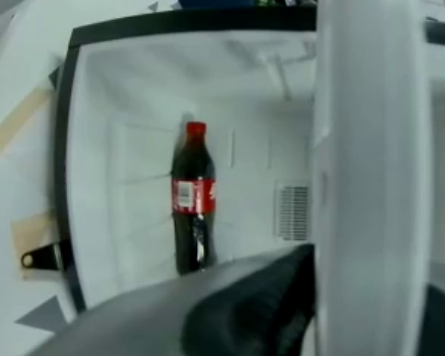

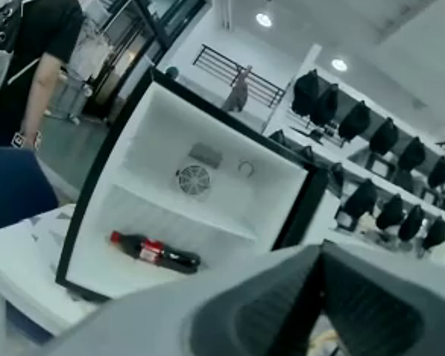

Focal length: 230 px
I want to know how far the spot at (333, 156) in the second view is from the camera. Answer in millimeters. approximately 1341 mm
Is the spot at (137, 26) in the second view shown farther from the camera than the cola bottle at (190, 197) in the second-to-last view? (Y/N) Y
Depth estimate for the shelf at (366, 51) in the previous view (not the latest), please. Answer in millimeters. approximately 48 mm
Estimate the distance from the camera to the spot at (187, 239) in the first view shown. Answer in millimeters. approximately 386 mm
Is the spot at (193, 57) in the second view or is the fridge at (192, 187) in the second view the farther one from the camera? the spot at (193, 57) in the second view
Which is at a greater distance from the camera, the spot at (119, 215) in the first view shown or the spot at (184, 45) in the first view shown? the spot at (119, 215) in the first view shown
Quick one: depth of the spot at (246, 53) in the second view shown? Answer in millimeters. approximately 5644 mm
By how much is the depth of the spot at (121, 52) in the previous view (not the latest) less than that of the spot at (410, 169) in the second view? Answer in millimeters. 1079 mm
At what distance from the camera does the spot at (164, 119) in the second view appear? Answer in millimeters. approximately 703 mm
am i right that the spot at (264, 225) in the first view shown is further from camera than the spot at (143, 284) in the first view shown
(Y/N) Y
